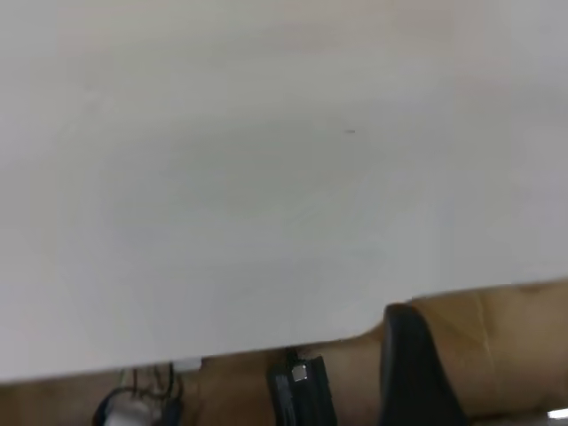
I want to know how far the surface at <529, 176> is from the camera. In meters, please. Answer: 0.430 m
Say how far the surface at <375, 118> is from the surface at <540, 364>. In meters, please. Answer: 0.915 m
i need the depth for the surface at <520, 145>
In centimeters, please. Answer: 43.5 cm
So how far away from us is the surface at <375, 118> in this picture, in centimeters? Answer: 44.0 cm
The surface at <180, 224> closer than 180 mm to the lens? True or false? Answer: false
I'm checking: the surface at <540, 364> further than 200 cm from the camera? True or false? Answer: false
